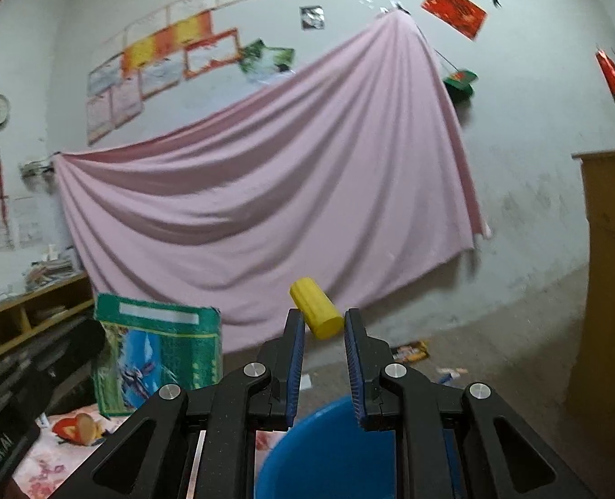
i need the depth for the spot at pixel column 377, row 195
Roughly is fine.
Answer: 39 inches
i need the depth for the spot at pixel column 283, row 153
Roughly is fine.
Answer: 40 inches
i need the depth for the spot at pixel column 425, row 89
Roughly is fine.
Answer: 36 inches
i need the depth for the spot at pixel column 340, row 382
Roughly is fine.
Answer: 41 inches
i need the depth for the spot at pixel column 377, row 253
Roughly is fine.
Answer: 40 inches
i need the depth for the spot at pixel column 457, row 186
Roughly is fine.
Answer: 37 inches
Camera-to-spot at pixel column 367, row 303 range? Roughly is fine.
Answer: 41 inches
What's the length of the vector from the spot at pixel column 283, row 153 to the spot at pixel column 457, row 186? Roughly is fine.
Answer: 27 inches
